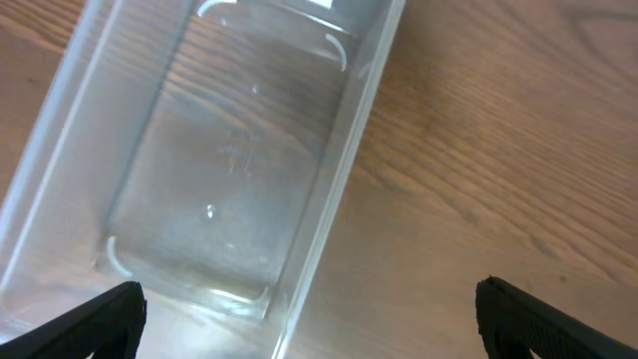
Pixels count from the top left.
Check: the container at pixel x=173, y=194 lies to the left of the end effector? Write 1 for yes and 0 for no.

1

What's the along-axis gap between the gripper tips and the container? A rough figure will do. Use a full sentence.

Along the tool axis, the container sits beyond the tool tip by 7 inches.

